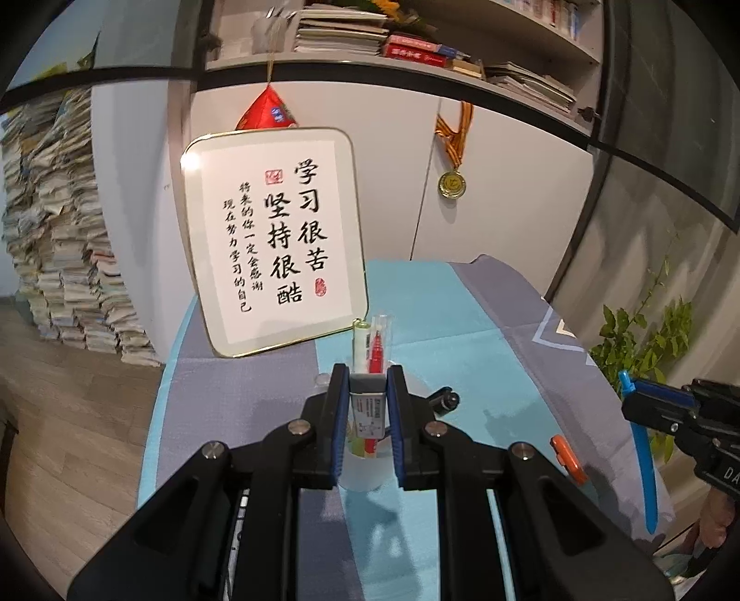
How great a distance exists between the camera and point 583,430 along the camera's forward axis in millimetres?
245

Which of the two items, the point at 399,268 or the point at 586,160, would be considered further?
the point at 586,160

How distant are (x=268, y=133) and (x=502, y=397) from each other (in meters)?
0.390

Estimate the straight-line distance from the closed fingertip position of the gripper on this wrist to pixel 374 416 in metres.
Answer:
0.019

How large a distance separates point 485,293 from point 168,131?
0.661m

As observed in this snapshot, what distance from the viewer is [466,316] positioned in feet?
1.288

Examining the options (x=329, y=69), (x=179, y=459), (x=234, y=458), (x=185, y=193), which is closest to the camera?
(x=234, y=458)

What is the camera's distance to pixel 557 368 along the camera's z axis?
32.4cm

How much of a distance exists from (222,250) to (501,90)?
2.177 feet

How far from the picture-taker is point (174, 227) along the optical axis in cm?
48.5

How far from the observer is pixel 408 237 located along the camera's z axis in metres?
0.669

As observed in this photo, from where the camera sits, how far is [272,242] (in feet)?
0.921

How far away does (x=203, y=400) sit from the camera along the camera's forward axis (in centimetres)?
23.6

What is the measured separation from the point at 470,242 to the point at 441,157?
0.243 meters

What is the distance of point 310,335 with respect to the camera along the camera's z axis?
32.1 centimetres

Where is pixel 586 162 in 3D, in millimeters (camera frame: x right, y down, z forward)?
(623, -406, 571)

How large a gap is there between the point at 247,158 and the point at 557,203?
2.581 feet

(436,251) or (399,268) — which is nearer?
(399,268)

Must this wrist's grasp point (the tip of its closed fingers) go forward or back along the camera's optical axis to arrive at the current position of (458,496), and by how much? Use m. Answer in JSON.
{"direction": "back", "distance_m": 0.078}

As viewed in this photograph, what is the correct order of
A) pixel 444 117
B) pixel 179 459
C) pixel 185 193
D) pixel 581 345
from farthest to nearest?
pixel 444 117 → pixel 581 345 → pixel 185 193 → pixel 179 459

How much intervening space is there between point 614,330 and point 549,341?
342 mm

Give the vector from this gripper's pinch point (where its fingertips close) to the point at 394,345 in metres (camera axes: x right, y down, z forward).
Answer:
(0.027, 0.017, 0.203)

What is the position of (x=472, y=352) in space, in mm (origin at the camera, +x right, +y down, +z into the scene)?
(127, 63, 338)

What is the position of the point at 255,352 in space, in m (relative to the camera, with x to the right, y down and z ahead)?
(-0.129, 0.056, 0.293)

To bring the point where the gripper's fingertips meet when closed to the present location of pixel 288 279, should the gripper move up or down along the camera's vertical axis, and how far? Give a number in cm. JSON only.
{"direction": "up", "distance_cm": 5.9}

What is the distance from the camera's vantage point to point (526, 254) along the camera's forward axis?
2.474ft

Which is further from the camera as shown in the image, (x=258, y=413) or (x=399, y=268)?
(x=399, y=268)
